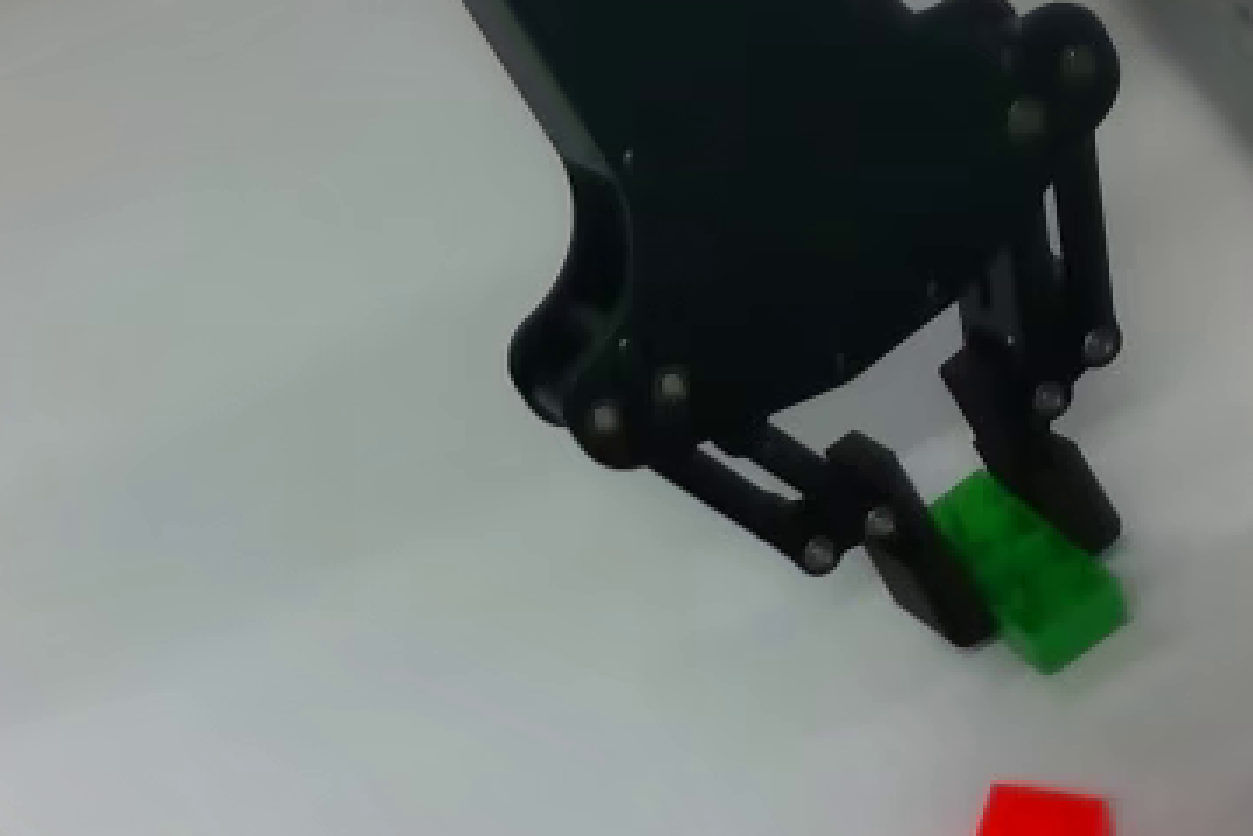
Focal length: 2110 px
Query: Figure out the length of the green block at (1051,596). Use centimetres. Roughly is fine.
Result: 3 cm
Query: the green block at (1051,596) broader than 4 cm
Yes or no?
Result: no
